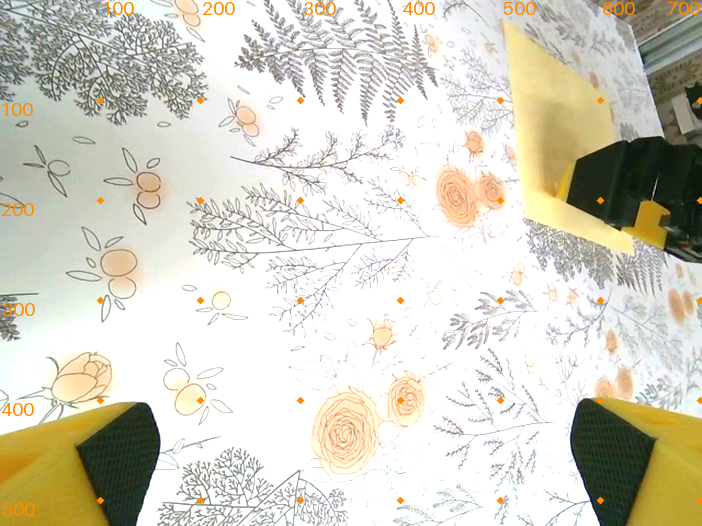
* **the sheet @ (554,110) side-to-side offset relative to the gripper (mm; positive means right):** 192
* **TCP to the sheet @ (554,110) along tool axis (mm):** 370
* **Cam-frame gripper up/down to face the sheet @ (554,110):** up
